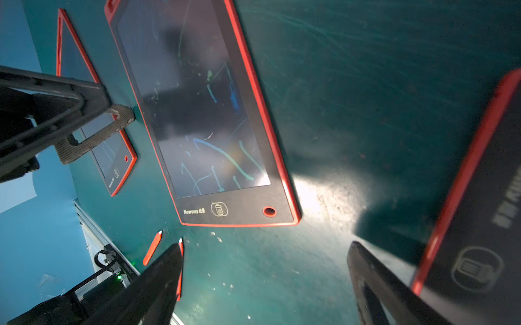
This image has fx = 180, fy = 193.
Looking at the image, how far left or right of the fingertips is the tablet @ (181, 44), in centimetres?
For the tablet @ (181, 44): 6.5 cm left.

Looking at the image, how far left or right of the fingertips is the stylus @ (156, 240), in centimetres?
For the stylus @ (156, 240): 15.1 cm left.

up or down, end-effector frame, gripper line to the tablet @ (181, 44), how far
Report lengths in centimetres.
Go 9.5 cm up.

